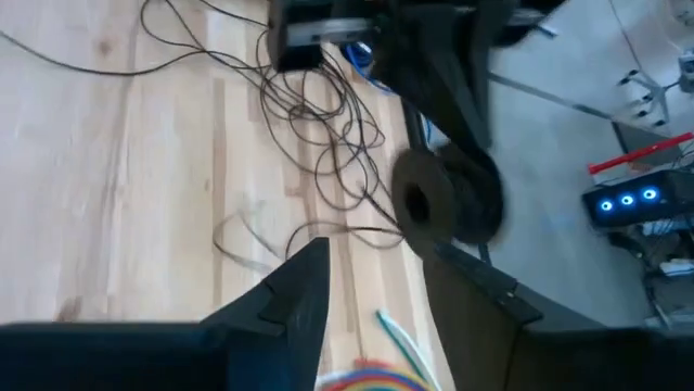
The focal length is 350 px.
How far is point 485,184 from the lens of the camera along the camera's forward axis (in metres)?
0.175

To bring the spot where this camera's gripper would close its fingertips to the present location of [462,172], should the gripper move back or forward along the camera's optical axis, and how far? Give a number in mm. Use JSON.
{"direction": "forward", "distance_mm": 72}

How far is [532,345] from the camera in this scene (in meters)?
0.055

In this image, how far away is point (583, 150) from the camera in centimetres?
264.0

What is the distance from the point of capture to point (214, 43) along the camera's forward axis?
46.7cm

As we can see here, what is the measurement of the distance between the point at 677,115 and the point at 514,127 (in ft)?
8.057

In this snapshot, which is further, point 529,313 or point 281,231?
point 281,231

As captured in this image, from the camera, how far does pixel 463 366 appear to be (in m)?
0.080

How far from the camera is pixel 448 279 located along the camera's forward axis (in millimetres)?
87

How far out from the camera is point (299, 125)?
0.492 metres

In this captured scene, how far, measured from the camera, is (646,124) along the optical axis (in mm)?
3428

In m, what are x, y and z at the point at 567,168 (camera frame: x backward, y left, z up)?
(-2.438, -1.561, 0.165)

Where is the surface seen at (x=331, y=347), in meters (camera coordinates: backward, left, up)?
(-0.413, 0.018, -0.183)

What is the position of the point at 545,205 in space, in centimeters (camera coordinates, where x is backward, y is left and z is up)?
(-217.7, -125.5, -8.4)

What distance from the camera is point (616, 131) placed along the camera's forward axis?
3.060 m

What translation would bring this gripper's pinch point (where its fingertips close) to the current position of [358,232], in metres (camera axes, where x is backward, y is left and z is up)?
(-0.374, -0.006, -0.037)

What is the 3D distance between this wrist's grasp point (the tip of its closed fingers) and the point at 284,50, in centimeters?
12.1

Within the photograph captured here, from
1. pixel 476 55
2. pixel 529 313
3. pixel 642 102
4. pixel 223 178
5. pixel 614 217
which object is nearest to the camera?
pixel 529 313

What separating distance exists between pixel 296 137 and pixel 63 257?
28.8cm

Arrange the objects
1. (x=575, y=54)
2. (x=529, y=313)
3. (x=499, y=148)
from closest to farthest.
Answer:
(x=529, y=313) → (x=499, y=148) → (x=575, y=54)

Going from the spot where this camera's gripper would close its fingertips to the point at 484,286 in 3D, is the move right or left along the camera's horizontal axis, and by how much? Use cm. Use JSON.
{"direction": "right", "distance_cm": 1.8}

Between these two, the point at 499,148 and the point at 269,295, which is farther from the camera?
the point at 499,148

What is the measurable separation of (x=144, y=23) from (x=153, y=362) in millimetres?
510

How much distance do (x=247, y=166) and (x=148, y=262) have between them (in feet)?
0.506

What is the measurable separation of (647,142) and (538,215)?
2.145 m

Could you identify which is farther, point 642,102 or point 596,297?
point 642,102

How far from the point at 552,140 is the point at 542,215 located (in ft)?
2.152
